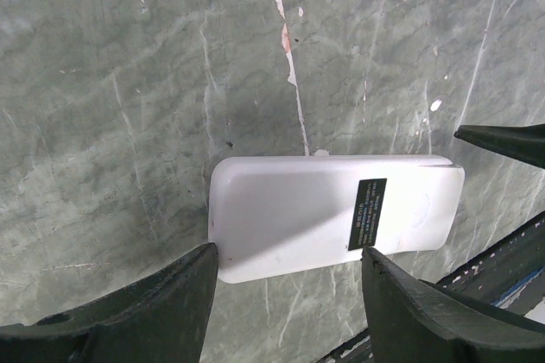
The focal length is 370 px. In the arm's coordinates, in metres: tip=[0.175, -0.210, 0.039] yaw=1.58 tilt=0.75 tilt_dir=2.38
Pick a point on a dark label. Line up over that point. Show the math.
Dark label: pixel (370, 197)
Spot straight below the gripper: (274, 241)
Gap right in the picture ≈ 0.050 m
Gap up in the picture ≈ 0.012 m
Picture right, in the arm's axes = (cos(yaw), sin(yaw)) = (cos(1.58), sin(1.58)) = (-0.009, 1.000)
Picture up, in the arm's axes = (-sin(yaw), cos(yaw)) = (-1.000, -0.009)
Move = gap right · picture right + gap up · picture up = 0.050 · (-0.009, 1.000) + 0.012 · (-1.000, -0.009) = (-0.012, 0.050) m
Target = tip + move = (0.175, -0.210) + (-0.012, 0.050) = (0.163, -0.160) m
Length of the move = √((-0.012)² + 0.050²) = 0.051 m
Already lined up (within 0.02 m)? 0.051 ≥ 0.02, so no
